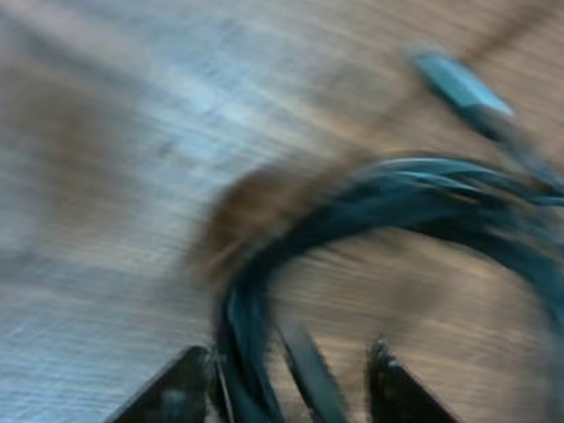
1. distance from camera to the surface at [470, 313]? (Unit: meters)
Roughly 0.208 meters
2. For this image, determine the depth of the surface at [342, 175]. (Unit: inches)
Roughly 6.7 inches
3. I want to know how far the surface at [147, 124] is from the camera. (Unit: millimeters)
Roughly 142 millimeters
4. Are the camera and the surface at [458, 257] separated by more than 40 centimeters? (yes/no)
No
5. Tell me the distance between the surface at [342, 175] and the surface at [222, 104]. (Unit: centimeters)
Roughly 5.4 centimeters
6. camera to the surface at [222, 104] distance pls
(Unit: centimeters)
Roughly 15.0 centimeters
